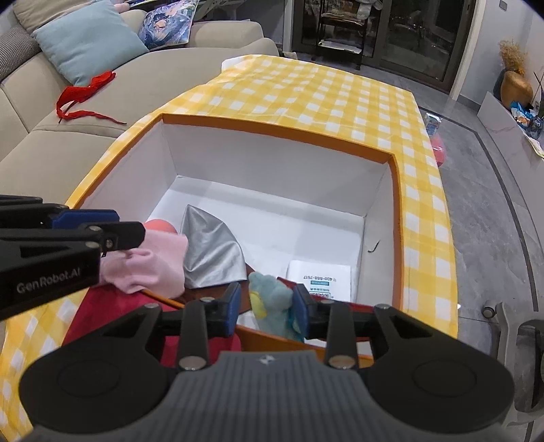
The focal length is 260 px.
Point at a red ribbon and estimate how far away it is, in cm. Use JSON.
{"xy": [85, 93], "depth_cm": 56.1}
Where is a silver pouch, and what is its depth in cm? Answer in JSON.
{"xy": [210, 255], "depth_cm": 26.5}
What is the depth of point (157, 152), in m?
0.305
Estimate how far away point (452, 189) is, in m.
0.970
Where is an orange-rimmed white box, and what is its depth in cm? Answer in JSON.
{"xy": [272, 131], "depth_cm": 26.8}
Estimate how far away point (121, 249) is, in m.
0.142
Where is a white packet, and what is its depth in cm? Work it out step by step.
Pixel: (319, 277)
Endpoints: (287, 277), (351, 284)
Size in pixels = sqrt((351 - 287)^2 + (284 - 277)^2) = 64 px
True size ≈ 7.2 cm
Depth = focal length * true size / size in pixels = 260 * 7.2 / 64 = 29.2 cm
